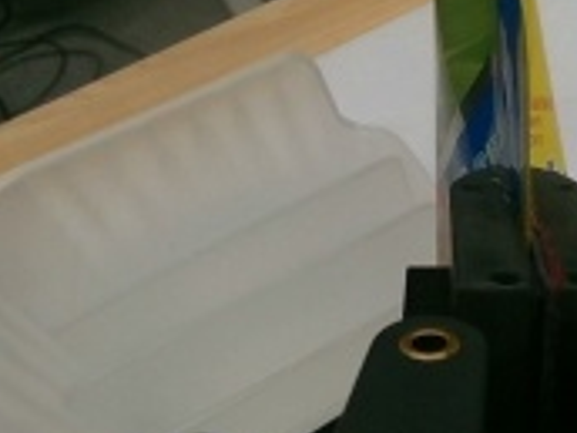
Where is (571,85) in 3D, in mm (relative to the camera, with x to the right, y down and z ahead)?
(136, -63, 330)

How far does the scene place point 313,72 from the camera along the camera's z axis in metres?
0.257

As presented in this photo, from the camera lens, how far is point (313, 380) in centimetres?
27.3

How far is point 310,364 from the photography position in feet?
0.911

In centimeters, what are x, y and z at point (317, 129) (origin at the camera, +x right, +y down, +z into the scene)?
(1.1, -3.2, 27.2)

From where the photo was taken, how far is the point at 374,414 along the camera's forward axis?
6.2cm

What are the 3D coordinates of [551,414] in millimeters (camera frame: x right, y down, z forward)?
(29, 22, 78)

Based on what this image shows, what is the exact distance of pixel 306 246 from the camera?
0.300m

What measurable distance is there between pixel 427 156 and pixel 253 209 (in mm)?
91

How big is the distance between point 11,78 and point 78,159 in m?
1.420

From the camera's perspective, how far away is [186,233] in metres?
0.281

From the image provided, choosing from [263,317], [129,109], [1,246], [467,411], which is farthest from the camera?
[129,109]

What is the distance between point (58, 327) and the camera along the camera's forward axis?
0.849 ft

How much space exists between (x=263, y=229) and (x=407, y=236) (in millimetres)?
58

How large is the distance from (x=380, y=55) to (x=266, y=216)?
0.136 m

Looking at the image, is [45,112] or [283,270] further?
[45,112]

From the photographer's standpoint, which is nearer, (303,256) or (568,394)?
(568,394)

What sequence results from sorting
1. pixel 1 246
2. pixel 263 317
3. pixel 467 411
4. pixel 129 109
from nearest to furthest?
pixel 467 411 → pixel 1 246 → pixel 263 317 → pixel 129 109

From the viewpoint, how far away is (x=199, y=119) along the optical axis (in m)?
0.255

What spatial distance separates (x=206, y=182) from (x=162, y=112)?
0.032m

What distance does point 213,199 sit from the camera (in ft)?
0.907

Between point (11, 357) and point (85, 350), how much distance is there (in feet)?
0.139

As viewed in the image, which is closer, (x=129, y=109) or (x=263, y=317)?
(x=263, y=317)
